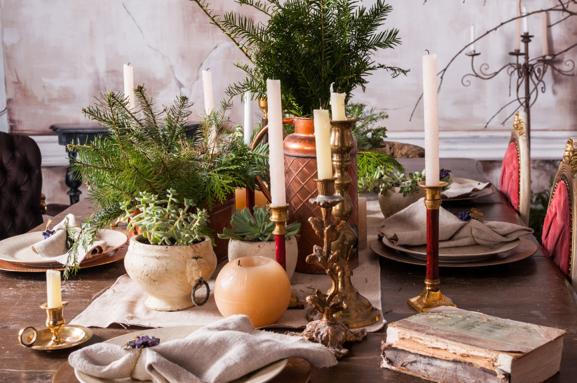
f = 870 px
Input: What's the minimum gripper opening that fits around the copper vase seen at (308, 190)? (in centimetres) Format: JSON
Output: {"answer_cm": 13.6}
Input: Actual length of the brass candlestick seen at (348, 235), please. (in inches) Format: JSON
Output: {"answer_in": 13.4}
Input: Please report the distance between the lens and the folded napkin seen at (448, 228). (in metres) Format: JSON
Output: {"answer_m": 1.774}
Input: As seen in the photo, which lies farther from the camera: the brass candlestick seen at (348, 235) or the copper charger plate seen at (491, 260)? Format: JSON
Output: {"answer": "copper charger plate"}
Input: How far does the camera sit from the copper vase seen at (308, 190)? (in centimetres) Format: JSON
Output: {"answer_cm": 168.1}
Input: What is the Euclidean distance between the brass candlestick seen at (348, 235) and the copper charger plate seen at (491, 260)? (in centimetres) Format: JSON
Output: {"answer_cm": 42.2}
